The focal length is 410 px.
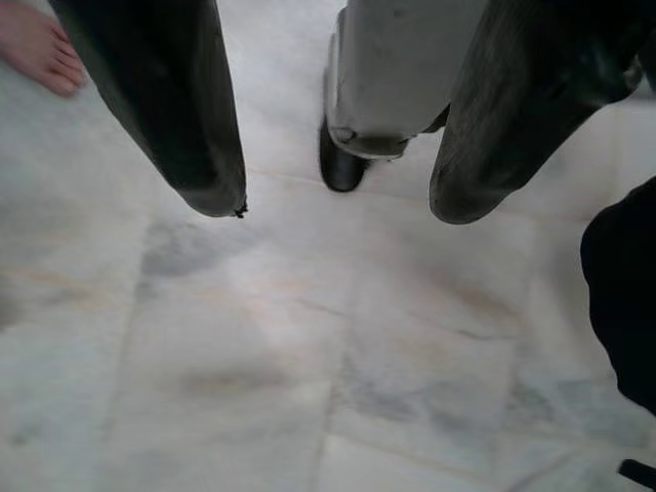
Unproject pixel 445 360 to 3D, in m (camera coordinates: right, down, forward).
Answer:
(0.178, 0.164, 0.615)

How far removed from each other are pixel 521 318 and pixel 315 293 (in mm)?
317

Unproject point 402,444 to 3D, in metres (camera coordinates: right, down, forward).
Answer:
(0.113, 0.292, 0.614)

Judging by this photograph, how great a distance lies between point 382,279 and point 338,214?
0.379 feet

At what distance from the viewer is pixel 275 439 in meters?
0.602

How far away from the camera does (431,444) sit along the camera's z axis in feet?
2.023

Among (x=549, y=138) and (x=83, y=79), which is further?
(x=83, y=79)

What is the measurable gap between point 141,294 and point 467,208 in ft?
1.911

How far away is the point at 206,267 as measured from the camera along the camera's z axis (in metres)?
0.591

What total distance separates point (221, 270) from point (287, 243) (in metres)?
0.102

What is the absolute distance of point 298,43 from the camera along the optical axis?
580 millimetres

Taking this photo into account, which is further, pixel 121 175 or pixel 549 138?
pixel 121 175

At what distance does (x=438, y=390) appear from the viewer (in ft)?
2.019

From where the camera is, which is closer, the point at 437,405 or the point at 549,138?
the point at 549,138

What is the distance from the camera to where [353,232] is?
601mm

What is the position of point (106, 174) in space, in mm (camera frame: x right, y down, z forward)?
(-315, -109, 578)

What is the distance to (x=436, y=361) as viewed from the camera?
24.18 inches

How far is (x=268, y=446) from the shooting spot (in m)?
0.602

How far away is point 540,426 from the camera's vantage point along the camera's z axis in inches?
24.76

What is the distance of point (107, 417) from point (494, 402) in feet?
1.893

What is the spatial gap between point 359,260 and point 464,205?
514 millimetres
